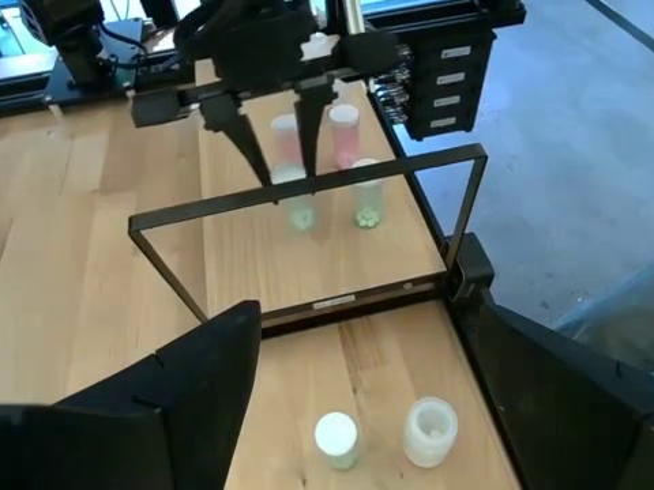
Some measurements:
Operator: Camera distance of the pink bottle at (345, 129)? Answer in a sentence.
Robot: The distance between the camera and the pink bottle at (345, 129) comes out to 40.3 cm.
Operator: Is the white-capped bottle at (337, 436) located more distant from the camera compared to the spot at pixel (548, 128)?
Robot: no
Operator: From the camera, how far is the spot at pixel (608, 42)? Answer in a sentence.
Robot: In camera coordinates, the spot at pixel (608, 42) has a depth of 216.7 cm.
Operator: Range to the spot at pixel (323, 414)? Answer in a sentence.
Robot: In camera coordinates, the spot at pixel (323, 414) has a depth of 34.4 cm.
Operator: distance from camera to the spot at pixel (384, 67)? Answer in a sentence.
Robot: From the look of it, the spot at pixel (384, 67) is 30.2 cm from the camera.
